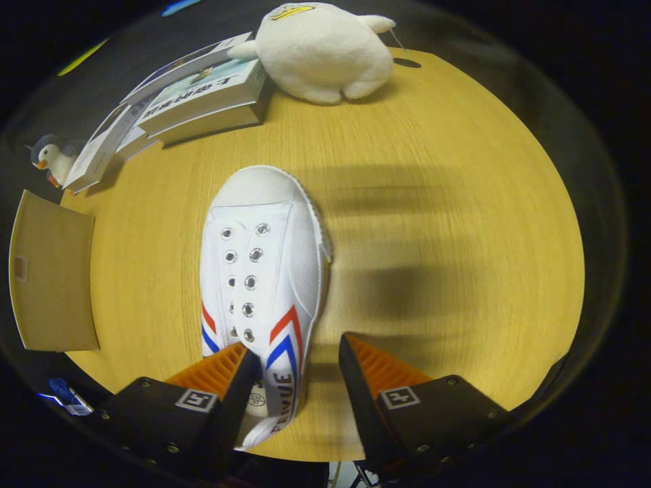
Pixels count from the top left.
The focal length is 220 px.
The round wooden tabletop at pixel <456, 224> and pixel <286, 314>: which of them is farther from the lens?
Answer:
the round wooden tabletop at pixel <456, 224>
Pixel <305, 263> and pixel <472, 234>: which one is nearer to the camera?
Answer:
pixel <305, 263>
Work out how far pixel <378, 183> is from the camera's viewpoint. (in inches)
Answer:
7 in
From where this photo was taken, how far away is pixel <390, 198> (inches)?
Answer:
7 in
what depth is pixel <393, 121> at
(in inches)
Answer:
8 in
